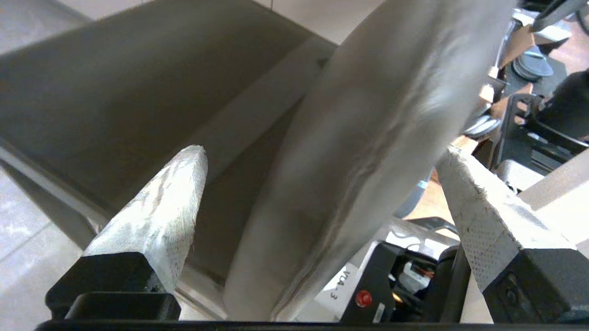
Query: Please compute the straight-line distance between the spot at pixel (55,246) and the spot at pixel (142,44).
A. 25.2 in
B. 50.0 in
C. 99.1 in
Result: A. 25.2 in
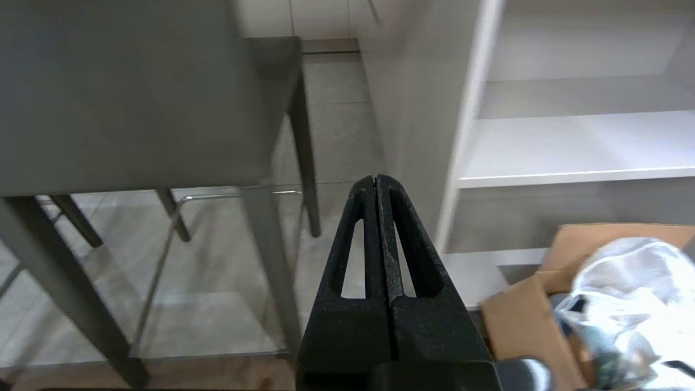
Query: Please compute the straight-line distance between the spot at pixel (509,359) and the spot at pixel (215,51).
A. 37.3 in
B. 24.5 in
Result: B. 24.5 in
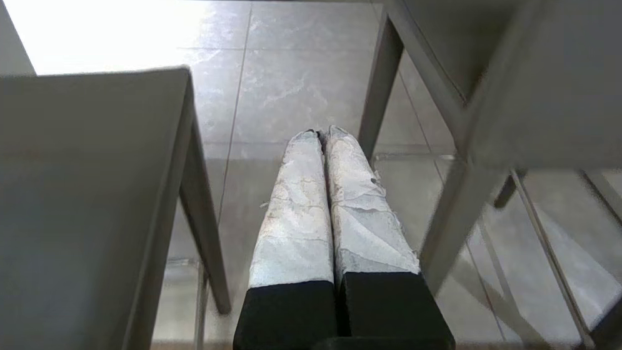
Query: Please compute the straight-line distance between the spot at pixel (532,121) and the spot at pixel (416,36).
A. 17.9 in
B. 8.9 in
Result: B. 8.9 in
